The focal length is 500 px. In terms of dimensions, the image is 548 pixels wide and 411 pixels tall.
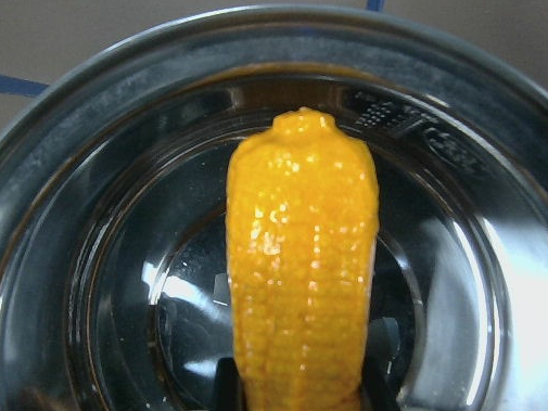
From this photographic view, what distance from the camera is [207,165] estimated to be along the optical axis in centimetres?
22.9

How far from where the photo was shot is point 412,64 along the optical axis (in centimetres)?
16.9

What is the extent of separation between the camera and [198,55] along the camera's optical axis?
16.5 cm

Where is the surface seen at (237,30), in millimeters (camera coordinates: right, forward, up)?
(-12, 163, 57)

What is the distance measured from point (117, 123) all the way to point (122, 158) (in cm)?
2.4

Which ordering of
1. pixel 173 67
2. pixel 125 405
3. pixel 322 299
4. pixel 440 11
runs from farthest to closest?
pixel 440 11 → pixel 125 405 → pixel 173 67 → pixel 322 299

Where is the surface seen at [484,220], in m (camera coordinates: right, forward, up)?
(0.088, 0.212, -0.006)

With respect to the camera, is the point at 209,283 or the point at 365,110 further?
the point at 209,283

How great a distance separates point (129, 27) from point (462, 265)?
0.222m

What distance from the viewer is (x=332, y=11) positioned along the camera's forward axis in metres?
0.162

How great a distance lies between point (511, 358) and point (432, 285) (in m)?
0.046

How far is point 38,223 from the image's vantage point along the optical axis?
177mm

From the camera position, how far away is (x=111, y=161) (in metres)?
0.187

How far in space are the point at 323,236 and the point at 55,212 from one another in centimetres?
10.4

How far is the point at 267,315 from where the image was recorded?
0.439 feet

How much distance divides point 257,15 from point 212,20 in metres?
0.015

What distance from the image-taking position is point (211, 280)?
248 mm

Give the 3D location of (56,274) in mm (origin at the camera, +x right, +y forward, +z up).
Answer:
(-86, 198, -28)

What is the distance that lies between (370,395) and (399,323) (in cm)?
12.6

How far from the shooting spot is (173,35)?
0.158m

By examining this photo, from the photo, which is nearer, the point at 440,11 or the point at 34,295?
the point at 34,295

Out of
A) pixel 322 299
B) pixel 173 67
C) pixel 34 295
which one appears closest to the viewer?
pixel 322 299

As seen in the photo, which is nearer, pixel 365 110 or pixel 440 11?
pixel 365 110
